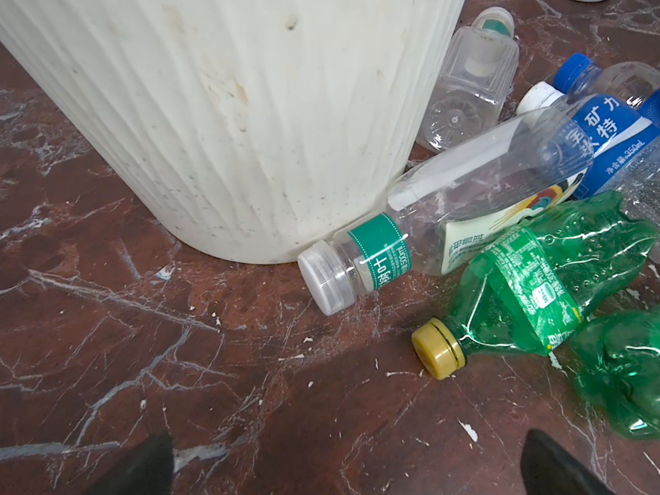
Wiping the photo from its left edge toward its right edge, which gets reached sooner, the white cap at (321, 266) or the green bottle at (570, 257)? the white cap
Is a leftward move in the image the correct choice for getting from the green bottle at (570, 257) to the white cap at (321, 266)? yes
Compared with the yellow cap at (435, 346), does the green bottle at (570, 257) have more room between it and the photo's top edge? no
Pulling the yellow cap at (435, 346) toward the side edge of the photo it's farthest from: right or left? left
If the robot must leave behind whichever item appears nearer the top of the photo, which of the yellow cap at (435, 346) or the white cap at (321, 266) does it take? the yellow cap
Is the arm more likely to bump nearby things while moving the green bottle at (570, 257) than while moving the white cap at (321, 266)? yes
